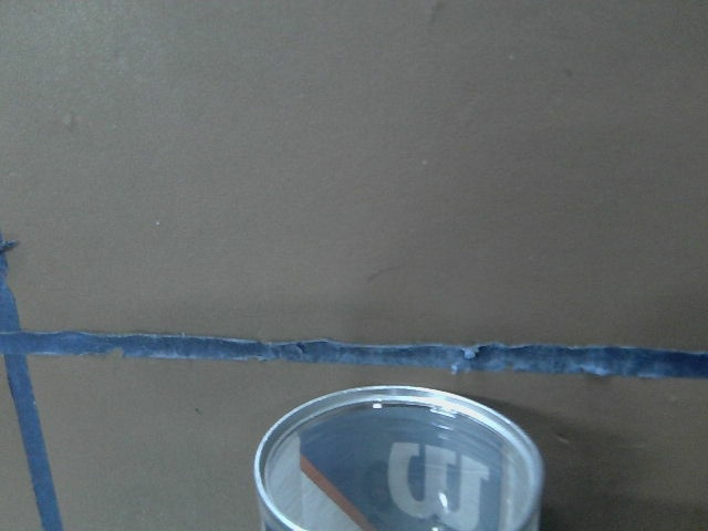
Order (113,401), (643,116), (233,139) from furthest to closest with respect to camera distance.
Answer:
(113,401) > (233,139) > (643,116)

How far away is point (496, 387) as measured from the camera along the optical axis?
6.68 inches

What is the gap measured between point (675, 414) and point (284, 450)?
0.123 meters

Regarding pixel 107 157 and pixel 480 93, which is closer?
pixel 480 93

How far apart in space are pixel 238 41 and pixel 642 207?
13.0cm

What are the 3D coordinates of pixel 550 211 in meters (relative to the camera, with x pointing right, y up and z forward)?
(0.059, 0.017, 0.154)

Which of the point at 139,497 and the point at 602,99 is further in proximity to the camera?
the point at 139,497

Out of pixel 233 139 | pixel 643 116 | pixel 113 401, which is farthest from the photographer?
pixel 113 401

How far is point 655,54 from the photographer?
5.51 inches

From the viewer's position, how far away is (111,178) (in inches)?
6.90

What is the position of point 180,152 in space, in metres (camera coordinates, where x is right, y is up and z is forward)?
(-0.057, 0.038, 0.169)

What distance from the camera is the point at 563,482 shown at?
0.570ft

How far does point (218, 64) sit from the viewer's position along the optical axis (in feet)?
0.526

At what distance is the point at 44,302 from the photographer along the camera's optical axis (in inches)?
7.53

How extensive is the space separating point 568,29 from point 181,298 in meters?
0.148

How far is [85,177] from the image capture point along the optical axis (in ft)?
0.580

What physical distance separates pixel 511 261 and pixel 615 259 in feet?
0.099

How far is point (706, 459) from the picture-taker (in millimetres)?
164

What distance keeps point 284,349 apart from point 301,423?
2.8cm

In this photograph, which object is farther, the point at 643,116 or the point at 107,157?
the point at 107,157

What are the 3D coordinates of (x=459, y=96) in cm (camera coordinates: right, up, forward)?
(3.1, 5.0, 15.1)

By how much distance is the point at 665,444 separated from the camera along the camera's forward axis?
165mm

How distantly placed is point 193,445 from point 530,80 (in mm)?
171
